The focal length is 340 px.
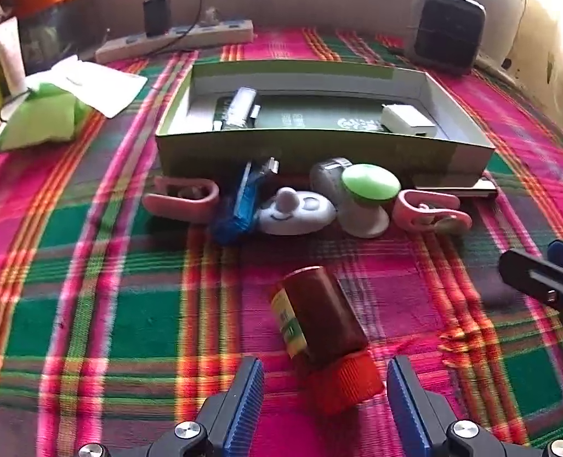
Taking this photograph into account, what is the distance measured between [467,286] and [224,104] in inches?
10.16

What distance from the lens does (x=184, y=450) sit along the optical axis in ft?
0.215

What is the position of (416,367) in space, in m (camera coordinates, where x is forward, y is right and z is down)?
(0.138, 0.062, 0.064)

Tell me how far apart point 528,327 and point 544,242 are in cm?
9.0

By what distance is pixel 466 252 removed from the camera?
188 mm

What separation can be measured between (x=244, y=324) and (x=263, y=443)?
0.057 m

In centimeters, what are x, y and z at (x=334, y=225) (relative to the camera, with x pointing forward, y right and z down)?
(20.0, 3.1, -0.2)

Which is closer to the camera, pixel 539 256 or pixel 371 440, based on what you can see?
pixel 371 440

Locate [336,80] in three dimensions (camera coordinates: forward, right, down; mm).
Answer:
(323, 52, -155)

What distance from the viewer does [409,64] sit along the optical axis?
1.508ft

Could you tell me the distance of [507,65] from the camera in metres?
0.570

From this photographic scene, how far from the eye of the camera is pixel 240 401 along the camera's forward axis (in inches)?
3.52

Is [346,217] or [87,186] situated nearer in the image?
[346,217]

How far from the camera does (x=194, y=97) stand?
31.9 cm

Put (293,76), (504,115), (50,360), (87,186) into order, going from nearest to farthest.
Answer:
(50,360) → (87,186) → (293,76) → (504,115)

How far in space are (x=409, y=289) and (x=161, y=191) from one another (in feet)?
0.519

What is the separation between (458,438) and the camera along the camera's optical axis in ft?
0.193

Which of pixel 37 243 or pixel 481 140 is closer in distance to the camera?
pixel 37 243

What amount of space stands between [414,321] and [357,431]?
6.4 centimetres

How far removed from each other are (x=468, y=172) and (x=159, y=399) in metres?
0.257

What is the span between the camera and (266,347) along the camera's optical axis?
146 mm

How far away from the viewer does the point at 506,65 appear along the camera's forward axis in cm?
57.2

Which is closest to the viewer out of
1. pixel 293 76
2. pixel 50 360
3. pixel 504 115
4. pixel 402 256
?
pixel 50 360
